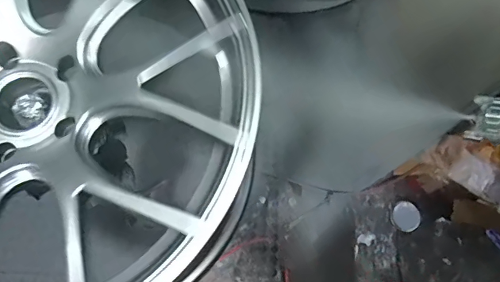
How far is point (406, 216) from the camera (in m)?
1.427
